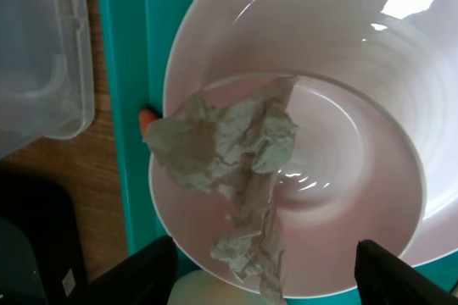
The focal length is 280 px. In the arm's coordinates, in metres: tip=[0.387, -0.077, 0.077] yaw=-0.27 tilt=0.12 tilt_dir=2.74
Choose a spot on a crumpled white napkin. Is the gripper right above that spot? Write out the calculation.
Crumpled white napkin: pixel (228, 152)
Going straight down, the gripper lands at: (277, 179)
Gap right in the picture ~ -0.019 m
Gap up in the picture ~ 0.022 m
Picture right, in the arm's axes = (cos(yaw), sin(yaw)) = (cos(-0.27), sin(-0.27)) = (0.964, -0.267)
Picture up, in the arm's axes = (-sin(yaw), cos(yaw)) = (0.267, 0.964)
Move = gap right * picture right + gap up * picture up = -0.019 * (0.964, -0.267) + 0.022 * (0.267, 0.964) = (-0.012, 0.026) m
Goal = tip + move = (0.387, -0.077) + (-0.012, 0.026) = (0.375, -0.051) m
Length of the move = sqrt((-0.012)**2 + 0.026**2) = 0.029 m
Lined up (within 0.02 m)? 0.029 >= 0.02, so no
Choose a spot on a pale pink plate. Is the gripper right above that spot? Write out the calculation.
Pale pink plate: pixel (453, 127)
Going straight down, the gripper lands at: (277, 179)
Gap right in the picture ~ 0.089 m
Gap up in the picture ~ 0.025 m
Picture right, in the arm's axes = (cos(yaw), sin(yaw)) = (cos(-0.27), sin(-0.27)) = (0.964, -0.267)
Picture up, in the arm's axes = (-sin(yaw), cos(yaw)) = (0.267, 0.964)
Move = gap right * picture right + gap up * picture up = 0.089 * (0.964, -0.267) + 0.025 * (0.267, 0.964) = (0.092, 0.000) m
Goal = tip + move = (0.387, -0.077) + (0.092, 0.000) = (0.479, -0.077) m
Length of the move = sqrt(0.092**2 + 0.000**2) = 0.092 m
Lined up (within 0.02 m)? 0.092 >= 0.02, so no
